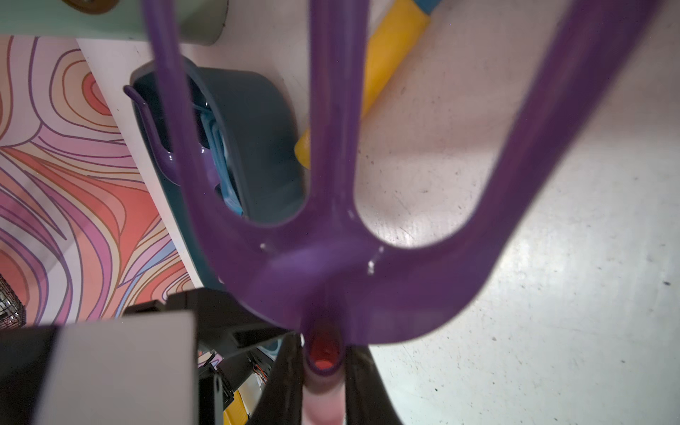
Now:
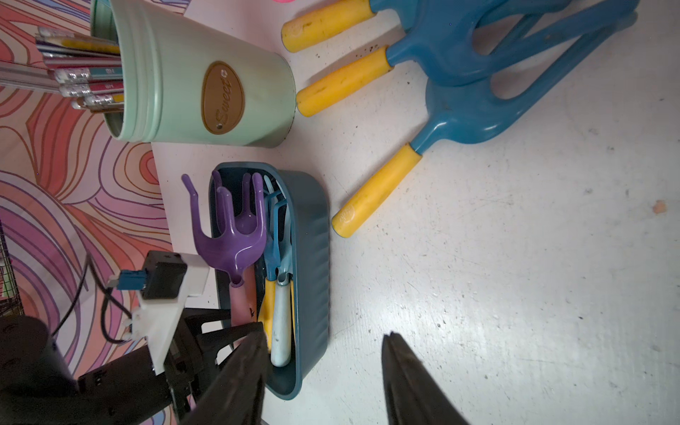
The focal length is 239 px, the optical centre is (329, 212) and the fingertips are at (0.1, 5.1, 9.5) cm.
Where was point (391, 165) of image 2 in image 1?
[377, 45]
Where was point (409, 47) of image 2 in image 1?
out of view
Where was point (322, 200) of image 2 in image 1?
[283, 116]
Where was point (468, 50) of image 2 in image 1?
out of view
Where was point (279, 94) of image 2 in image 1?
out of view
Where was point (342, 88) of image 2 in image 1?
out of view
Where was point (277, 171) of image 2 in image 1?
[199, 71]
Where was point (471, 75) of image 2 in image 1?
out of view
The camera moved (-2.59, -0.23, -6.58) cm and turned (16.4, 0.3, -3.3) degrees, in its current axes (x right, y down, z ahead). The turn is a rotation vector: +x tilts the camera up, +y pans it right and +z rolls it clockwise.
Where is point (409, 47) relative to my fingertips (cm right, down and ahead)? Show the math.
Match in image 1: out of view, so can't triangulate
Depth ~ 16.9 cm
Right of the camera ~ 5.7 cm
Down from the camera ~ -10.9 cm
From the fingertips = (right, down, depth) - fingertips = (5.7, -10.9, 16.9) - (0.1, 5.1, 9.5) = (5.6, -16.0, 7.4) cm
Between the fingers? no
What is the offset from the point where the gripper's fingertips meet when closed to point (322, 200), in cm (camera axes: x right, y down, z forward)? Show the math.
Match in image 1: (283, 116)
Lens distortion: small
With the camera's turn undone = (283, 116) rotated by (-16.4, -0.3, 3.3) degrees = (288, 187)
Shift in x = 288 - 322 = -34 px
Pixels from centre = 288 - 329 = -41 px
Depth = (focal length * move right - pixels from centre * move ahead) / shift = (239 * (-2.59) - (-41) * (-6.58)) / (-34) = (-619.01 - 269.78) / (-34) = -888.79 / (-34) = 26.1 cm
Right of the camera ~ -0.8 cm
Down from the camera ~ -1.1 cm
From the fingertips = (right, down, depth) - fingertips = (-0.8, -1.1, 26.1) - (0.1, 5.1, 9.5) = (-0.9, -6.2, 16.6) cm
Between the fingers? no
